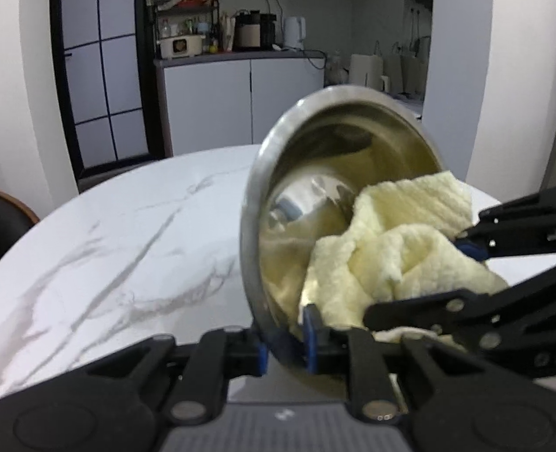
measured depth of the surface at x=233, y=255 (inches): 9.9
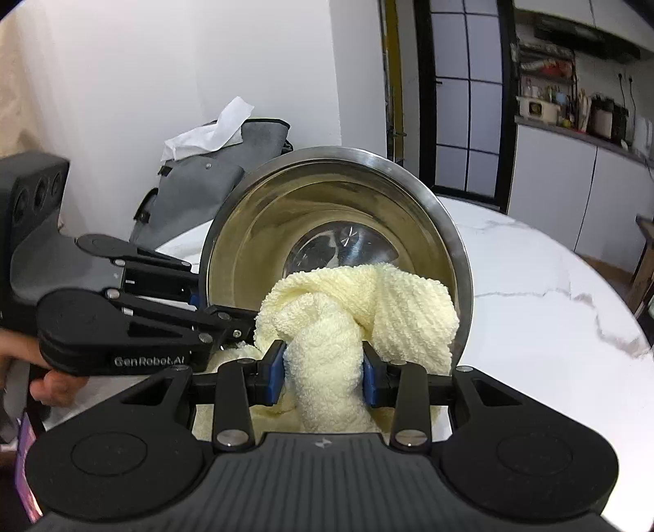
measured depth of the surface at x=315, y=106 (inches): 23.4
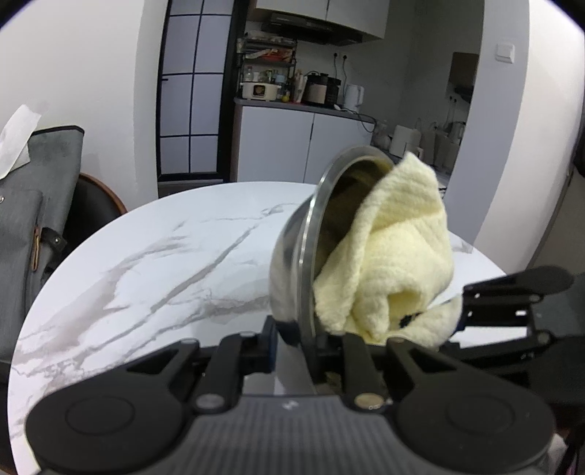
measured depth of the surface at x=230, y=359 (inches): 3.3
